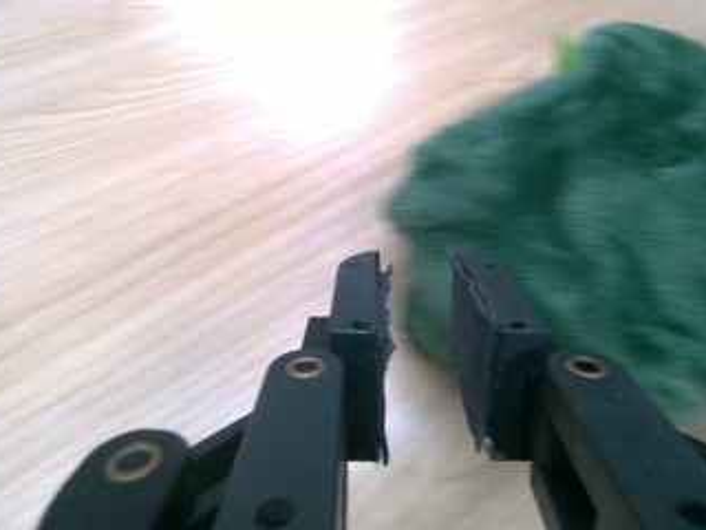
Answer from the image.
From where the picture was taken, the point at (420,336) is about 166 mm away.
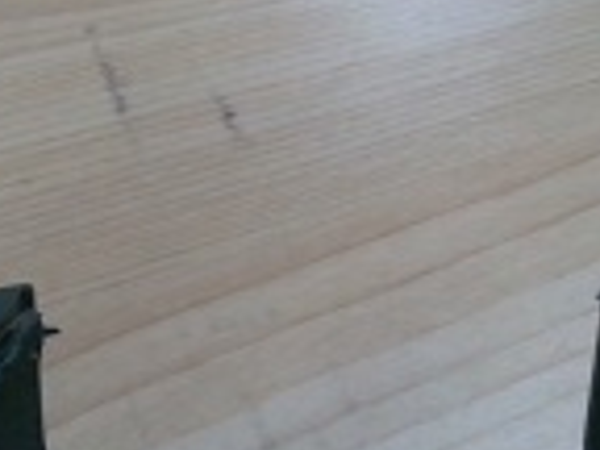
From where the picture was taken, the point at (443,27) is about 217 mm away.
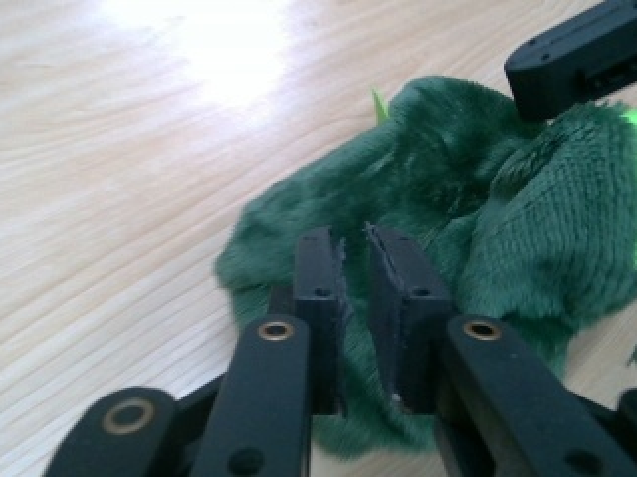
From where the picture was taken, the point at (160,142) is about 244 mm away.
